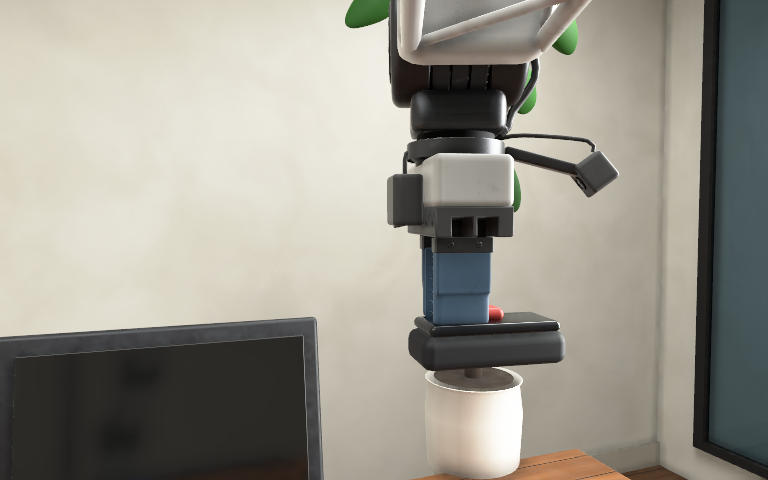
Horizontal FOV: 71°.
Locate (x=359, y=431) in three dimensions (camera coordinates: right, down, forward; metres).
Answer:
(-0.102, 0.796, 2.224)

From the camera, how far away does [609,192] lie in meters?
2.644

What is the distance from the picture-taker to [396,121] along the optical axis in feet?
7.316

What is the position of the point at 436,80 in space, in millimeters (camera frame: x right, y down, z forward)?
(35, -106, 357)

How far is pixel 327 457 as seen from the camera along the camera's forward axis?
217.9 cm

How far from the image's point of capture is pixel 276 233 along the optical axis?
6.795ft

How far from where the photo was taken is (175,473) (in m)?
0.896

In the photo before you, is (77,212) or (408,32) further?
(77,212)

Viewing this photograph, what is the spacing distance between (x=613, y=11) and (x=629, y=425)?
6.816 feet

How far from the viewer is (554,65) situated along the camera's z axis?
2.500 meters

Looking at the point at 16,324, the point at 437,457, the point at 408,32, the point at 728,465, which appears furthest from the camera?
the point at 728,465

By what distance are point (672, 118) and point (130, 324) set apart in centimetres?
265.7

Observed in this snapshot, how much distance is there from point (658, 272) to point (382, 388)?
5.225ft

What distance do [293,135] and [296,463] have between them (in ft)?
4.563

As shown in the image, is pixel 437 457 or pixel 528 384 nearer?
pixel 437 457

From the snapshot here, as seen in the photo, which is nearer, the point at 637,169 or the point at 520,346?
the point at 520,346

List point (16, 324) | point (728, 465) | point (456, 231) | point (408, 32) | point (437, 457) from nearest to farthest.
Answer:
point (408, 32) → point (456, 231) → point (437, 457) → point (16, 324) → point (728, 465)

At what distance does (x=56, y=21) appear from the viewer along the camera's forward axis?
1.785 metres

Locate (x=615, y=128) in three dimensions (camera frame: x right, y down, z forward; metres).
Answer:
(1.143, -0.551, 2.642)

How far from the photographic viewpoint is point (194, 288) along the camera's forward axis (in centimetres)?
197.2

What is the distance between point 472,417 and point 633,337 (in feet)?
6.625

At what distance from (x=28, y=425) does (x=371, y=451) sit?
5.298 feet

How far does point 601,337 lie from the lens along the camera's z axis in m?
2.662
